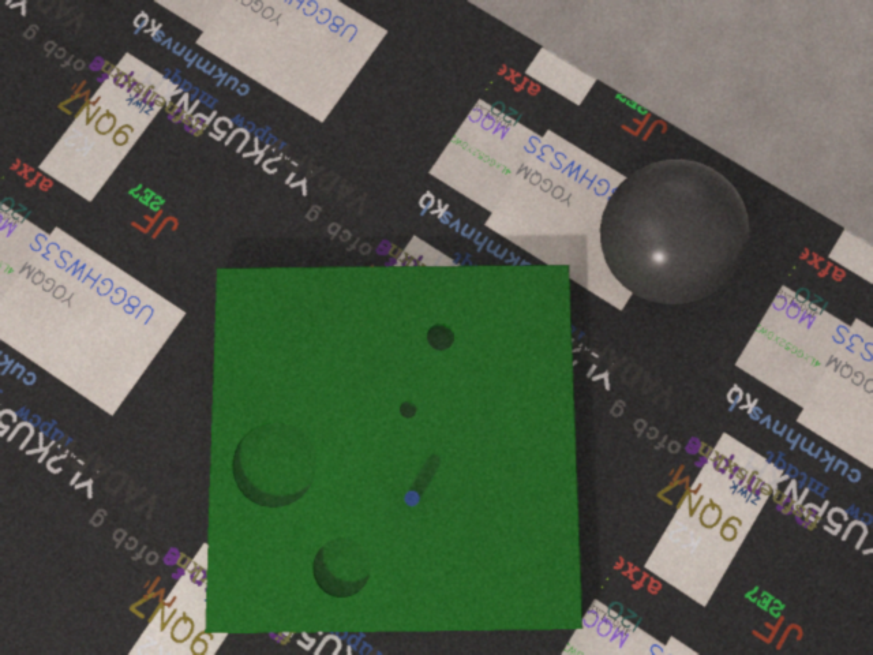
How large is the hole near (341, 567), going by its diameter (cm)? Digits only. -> 2.3
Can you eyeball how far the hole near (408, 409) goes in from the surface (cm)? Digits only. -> 0.3
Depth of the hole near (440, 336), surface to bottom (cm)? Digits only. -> 0.6
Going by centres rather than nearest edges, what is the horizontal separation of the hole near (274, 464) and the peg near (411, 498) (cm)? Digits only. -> 5.7
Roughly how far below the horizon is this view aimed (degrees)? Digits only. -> 80
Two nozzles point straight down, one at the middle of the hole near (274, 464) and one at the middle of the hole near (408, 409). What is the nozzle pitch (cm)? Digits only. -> 5.7
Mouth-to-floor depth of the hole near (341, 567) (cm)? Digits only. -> 0.4
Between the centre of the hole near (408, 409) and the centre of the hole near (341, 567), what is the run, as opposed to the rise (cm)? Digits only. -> 6.7
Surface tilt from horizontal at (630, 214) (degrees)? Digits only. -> 49
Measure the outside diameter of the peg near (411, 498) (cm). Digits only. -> 0.6
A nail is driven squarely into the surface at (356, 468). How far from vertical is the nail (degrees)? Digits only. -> 0
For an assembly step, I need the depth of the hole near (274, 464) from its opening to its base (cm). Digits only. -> 0.3
